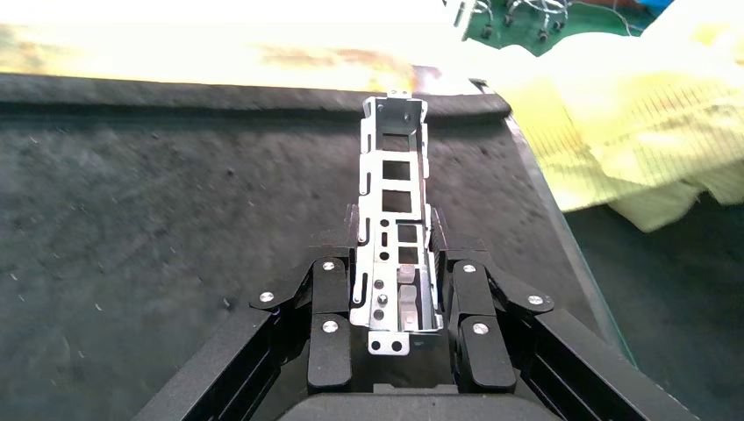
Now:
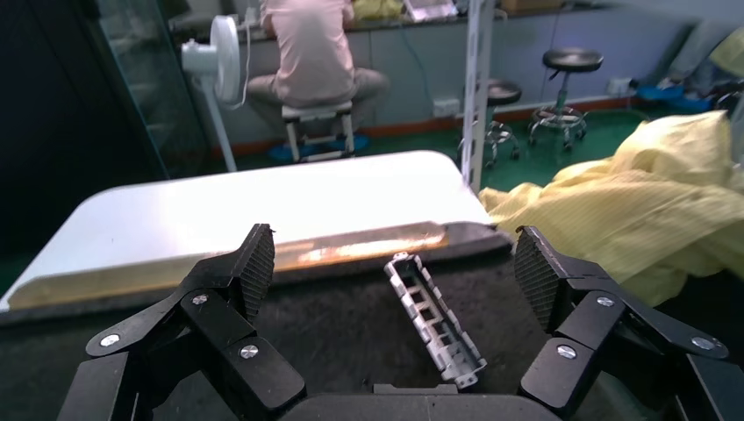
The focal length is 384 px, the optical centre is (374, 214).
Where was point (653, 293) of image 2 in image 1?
[659, 215]
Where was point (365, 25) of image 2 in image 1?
out of view
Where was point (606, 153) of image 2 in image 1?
hidden
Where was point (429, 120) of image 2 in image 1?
out of view
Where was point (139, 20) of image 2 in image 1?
out of view
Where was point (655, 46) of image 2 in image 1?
out of view
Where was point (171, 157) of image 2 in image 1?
out of view
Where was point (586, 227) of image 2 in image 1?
[606, 111]
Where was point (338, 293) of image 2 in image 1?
[210, 137]
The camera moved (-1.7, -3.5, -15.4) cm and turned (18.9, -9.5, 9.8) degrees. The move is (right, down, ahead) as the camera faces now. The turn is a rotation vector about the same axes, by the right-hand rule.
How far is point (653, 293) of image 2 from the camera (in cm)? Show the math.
Same point in image 1: (659, 215)
Lens distortion: small
Corrected for the turn = (659, 215) rotated by (-18.9, 9.5, -9.8) degrees = (794, 290)
Disparity in x = 794 − 653 = 141 px
Pixels from centre = 794 − 374 = 420 px
Depth = (focal length × move right − pixels from centre × move ahead) ÷ disparity = (384 × (-1.7) − 420 × (-15.4)) ÷ 141 = (-652.8 − (-6468)) ÷ 141 = 5815.2 ÷ 141 = 41.2 cm
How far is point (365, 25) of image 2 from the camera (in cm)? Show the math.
Same point in image 1: out of view, so can't triangulate
Estimated depth ≈ 219.3 cm
